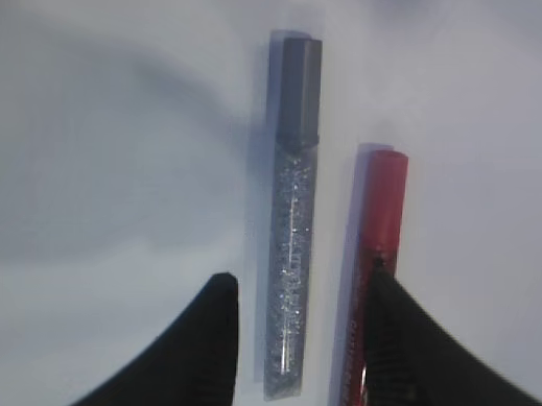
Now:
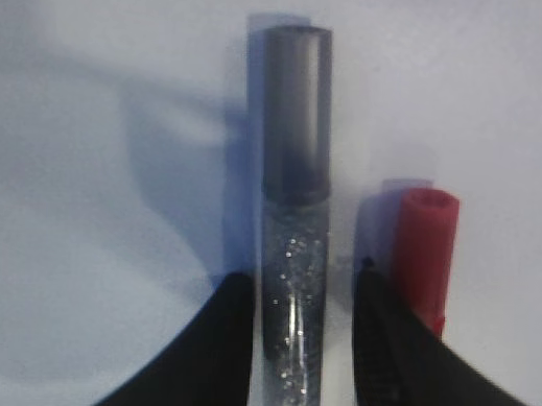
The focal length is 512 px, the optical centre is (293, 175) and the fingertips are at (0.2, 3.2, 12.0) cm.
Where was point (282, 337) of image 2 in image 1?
[282, 240]
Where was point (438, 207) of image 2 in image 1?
[395, 158]
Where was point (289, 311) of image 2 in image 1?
[287, 220]
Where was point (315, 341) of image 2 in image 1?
[305, 242]
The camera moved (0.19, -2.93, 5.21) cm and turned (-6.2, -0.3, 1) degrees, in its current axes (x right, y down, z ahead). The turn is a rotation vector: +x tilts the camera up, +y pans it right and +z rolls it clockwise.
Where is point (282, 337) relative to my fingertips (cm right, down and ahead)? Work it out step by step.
Match in image 1: (282, 240)
Lens distortion: small
With the camera's turn undone = (282, 240) rotated by (6.2, 0.3, -1) degrees = (285, 184)
Shift in y = 184 - 337 = -153 px
Pixels from centre = 184 - 175 = 9 px
Depth = (focal length × move down - pixels from centre × move ahead) / shift = (512 × (-2.93) - 9 × 5.21) / (-153) = (-1500.16 - 46.89) / (-153) = -1547.05 / (-153) = 10.1 cm
Right of the camera = (x - centre x) × depth / focal length = (282 - 293) × 10.1 / 512 = -0.2 cm
Down from the camera = (y - centre y) × depth / focal length = (337 - 175) × 10.1 / 512 = 3.2 cm
Offset = (right, down, depth) - fingertips = (-0.2, 3.2, 10.1) - (0.2, 3.2, 12.0) = (-0.4, 0.0, -1.9) cm
Between the fingers? yes
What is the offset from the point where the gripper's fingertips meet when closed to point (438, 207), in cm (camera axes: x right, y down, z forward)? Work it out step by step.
Match in image 1: (395, 158)
Lens distortion: small
With the camera's turn undone = (395, 158) rotated by (6.2, 0.3, -1) degrees = (398, 100)
Shift in y = 100 - 207 = -107 px
Pixels from centre = 100 - 175 = -75 px
Depth = (focal length × move down - pixels from centre × move ahead) / shift = (512 × (-2.93) - (-75) × 5.21) / (-107) = (-1500.16 - (-390.75)) / (-107) = -1109.41 / (-107) = 10.4 cm
Right of the camera = (x - centre x) × depth / focal length = (438 - 293) × 10.4 / 512 = 2.9 cm
Down from the camera = (y - centre y) × depth / focal length = (207 - 175) × 10.4 / 512 = 0.7 cm
Offset = (right, down, depth) - fingertips = (2.9, 0.7, 10.4) - (0.2, 3.2, 12.0) = (2.7, -2.5, -1.6) cm
Between the fingers? no
